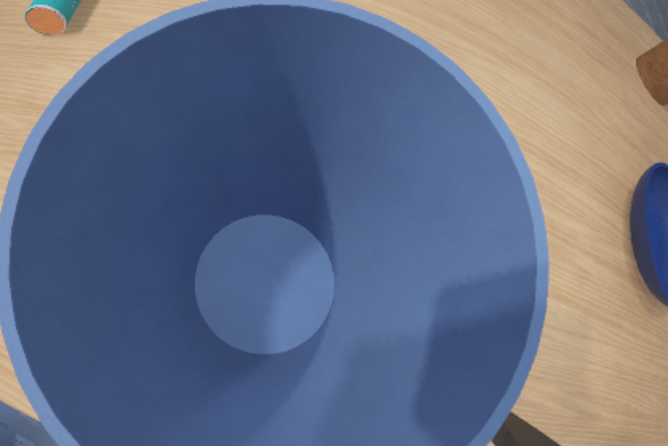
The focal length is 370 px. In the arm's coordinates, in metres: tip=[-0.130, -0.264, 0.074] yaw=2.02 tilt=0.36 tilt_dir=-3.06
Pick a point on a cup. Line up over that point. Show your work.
Cup: at (272, 269)
Where the gripper would land: (314, 391)
Gap right in the image ≈ -0.017 m
Gap up in the image ≈ 0.049 m
Image right, in the arm's axes = (cos(yaw), sin(yaw)) = (cos(2.02), sin(2.02)) = (-0.434, 0.901)
Image up, in the arm's axes = (-sin(yaw), cos(yaw)) = (-0.901, -0.434)
Move = gap right × image right + gap up × image up = -0.017 × (-0.434, 0.901) + 0.049 × (-0.901, -0.434) = (-0.037, -0.037) m
Target = tip + move = (-0.130, -0.264) + (-0.037, -0.037) = (-0.167, -0.301) m
Length of the move = √((-0.037)² + (-0.037)²) = 0.052 m
Lined up before the move (within 0.02 m)? 0.052 ≥ 0.02, so no
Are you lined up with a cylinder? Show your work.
Cylinder: at (664, 77)
Where the gripper would land: (314, 391)
Gap right in the image ≈ 0.312 m
Gap up in the image ≈ 0.223 m
Image right, in the arm's axes = (cos(yaw), sin(yaw)) = (cos(2.02), sin(2.02)) = (-0.434, 0.901)
Image up, in the arm's axes = (-sin(yaw), cos(yaw)) = (-0.901, -0.434)
Move = gap right × image right + gap up × image up = 0.312 × (-0.434, 0.901) + 0.223 × (-0.901, -0.434) = (-0.336, 0.184) m
Target = tip + move = (-0.130, -0.264) + (-0.336, 0.184) = (-0.466, -0.080) m
Length of the move = √((-0.336)² + 0.184²) = 0.383 m
Lined up (within 0.02 m)? 0.383 ≥ 0.02, so no
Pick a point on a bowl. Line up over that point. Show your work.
Bowl: at (667, 237)
Where the gripper would land: (314, 391)
Gap right in the image ≈ 0.271 m
Gap up in the image ≈ 0.079 m
Image right, in the arm's axes = (cos(yaw), sin(yaw)) = (cos(2.02), sin(2.02)) = (-0.434, 0.901)
Image up, in the arm's axes = (-sin(yaw), cos(yaw)) = (-0.901, -0.434)
Move = gap right × image right + gap up × image up = 0.271 × (-0.434, 0.901) + 0.079 × (-0.901, -0.434) = (-0.189, 0.210) m
Target = tip + move = (-0.130, -0.264) + (-0.189, 0.210) = (-0.319, -0.054) m
Length of the move = √((-0.189)² + 0.210²) = 0.283 m
Lined up before the move (within 0.02 m)? 0.283 ≥ 0.02, so no
